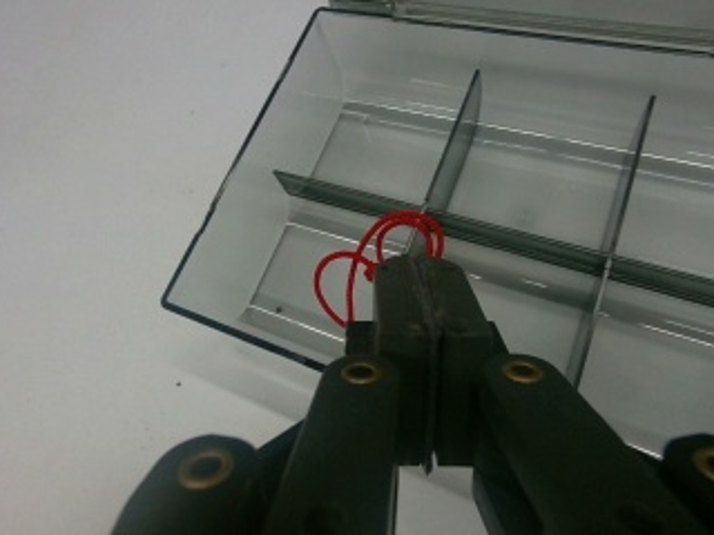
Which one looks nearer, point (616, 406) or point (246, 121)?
point (616, 406)

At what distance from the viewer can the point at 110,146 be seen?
0.243 meters

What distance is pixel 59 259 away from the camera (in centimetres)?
22.4

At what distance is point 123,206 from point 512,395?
0.210m

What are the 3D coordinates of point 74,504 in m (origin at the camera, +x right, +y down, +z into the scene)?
(-0.103, 0.087, 0.178)

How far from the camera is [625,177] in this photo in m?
0.161

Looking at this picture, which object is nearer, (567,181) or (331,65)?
(567,181)

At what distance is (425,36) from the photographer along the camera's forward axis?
20.7cm

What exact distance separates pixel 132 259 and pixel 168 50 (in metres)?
0.122

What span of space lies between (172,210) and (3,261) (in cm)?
9.0

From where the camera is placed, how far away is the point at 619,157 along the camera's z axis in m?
0.170

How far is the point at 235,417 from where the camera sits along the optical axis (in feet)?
0.572

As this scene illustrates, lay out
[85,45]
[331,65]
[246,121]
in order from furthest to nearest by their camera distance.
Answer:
[85,45], [246,121], [331,65]

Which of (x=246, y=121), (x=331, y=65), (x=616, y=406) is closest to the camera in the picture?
(x=616, y=406)

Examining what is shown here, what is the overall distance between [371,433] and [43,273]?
219 millimetres

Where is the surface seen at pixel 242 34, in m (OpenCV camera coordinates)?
(-0.059, -0.120, 0.249)

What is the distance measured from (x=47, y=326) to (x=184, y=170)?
90 mm

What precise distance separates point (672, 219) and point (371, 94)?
126 millimetres

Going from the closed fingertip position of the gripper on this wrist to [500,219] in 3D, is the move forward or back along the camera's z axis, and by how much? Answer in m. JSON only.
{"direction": "forward", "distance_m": 0.061}

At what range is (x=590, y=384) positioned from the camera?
0.485 feet

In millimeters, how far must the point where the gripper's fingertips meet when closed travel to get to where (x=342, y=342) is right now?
66

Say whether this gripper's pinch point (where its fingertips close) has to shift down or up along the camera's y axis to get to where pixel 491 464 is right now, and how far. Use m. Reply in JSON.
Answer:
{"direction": "down", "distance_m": 0.020}

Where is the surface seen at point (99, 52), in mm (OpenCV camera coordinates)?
(-144, -121, 274)

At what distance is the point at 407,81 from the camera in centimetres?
20.6

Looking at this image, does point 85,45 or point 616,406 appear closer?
point 616,406

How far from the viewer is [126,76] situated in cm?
26.0

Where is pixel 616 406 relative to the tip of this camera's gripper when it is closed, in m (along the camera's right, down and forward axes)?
(0.067, 0.034, 0.032)
